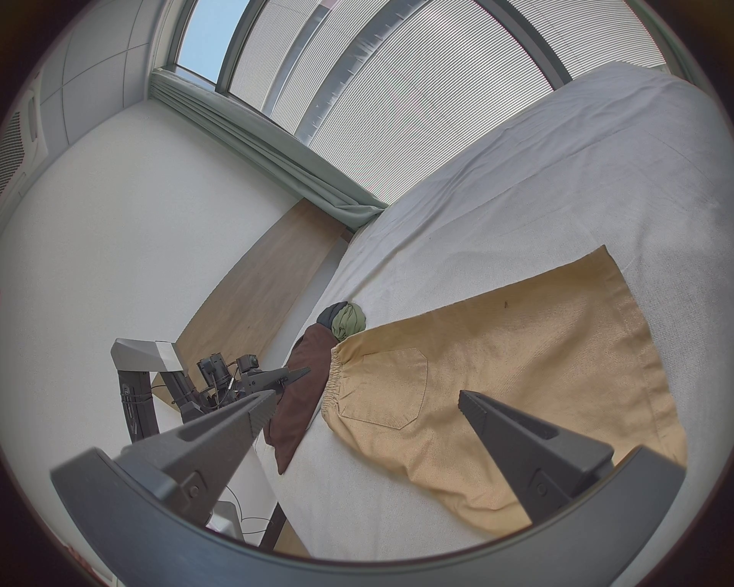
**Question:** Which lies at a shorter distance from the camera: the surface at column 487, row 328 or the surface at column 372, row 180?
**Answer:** the surface at column 487, row 328

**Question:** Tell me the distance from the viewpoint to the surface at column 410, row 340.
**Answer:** 30.4 cm

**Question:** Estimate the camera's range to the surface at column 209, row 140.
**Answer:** 101.2 cm

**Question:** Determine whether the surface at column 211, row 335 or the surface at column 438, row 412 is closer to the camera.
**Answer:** the surface at column 438, row 412

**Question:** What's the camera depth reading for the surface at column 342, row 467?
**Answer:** 26.7 cm

